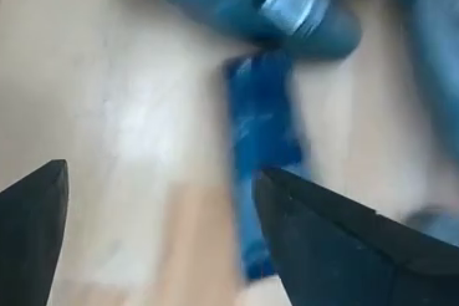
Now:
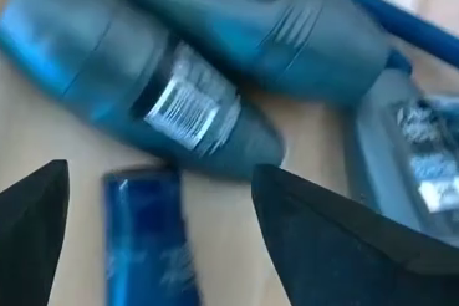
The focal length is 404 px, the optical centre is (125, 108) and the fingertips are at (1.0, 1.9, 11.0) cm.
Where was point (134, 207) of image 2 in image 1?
[251, 87]
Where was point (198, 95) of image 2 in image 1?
out of view
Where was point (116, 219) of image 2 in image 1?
[237, 99]
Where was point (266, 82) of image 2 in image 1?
out of view
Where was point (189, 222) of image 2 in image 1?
[292, 101]
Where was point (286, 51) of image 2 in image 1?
out of view
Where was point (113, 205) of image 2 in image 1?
[233, 88]
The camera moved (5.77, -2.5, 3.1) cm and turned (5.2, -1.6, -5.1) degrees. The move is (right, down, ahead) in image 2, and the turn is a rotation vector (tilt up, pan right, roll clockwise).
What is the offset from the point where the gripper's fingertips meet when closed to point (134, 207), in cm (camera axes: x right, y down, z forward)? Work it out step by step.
Match in image 1: (251, 87)
Lens distortion: small
With the camera's turn undone = (251, 87) rotated by (-5.2, 1.6, 5.1) degrees = (263, 136)
Parallax in x = 263 - 134 = 129 px
Pixels from centre = 263 - 125 = 138 px
Depth = (focal length · move right - pixels from centre · move ahead) / parallax = (404 · 5.77 - 138 · 3.1) / 129 = (2331.08 - 427.8) / 129 = 1903.28 / 129 = 14.8 cm
Right of the camera = (x - centre x) · depth / focal length = (134 - 125) · 14.8 / 404 = 0.3 cm
Down from the camera = (y - centre y) · depth / focal length = (207 - 108) · 14.8 / 404 = 3.6 cm
Offset = (right, down, depth) - fingertips = (0.3, 3.6, 14.8) - (1.0, 1.9, 11.0) = (-0.7, 1.7, 3.8) cm
Would closing now pinch that exact spot? no
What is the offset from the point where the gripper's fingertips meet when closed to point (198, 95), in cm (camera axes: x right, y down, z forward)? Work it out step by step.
Match in image 1: out of view, so can't triangulate
Estimated depth ≈ 14.3 cm
Right of the camera = (x - centre x) · depth / focal length = (198 - 125) · 14.3 / 404 = 2.6 cm
Down from the camera = (y - centre y) · depth / focal length = (95 - 108) · 14.3 / 404 = -0.5 cm
Offset = (right, down, depth) - fingertips = (2.6, -0.5, 14.3) - (1.0, 1.9, 11.0) = (1.6, -2.4, 3.3) cm
Would closing now pinch that exact spot? no
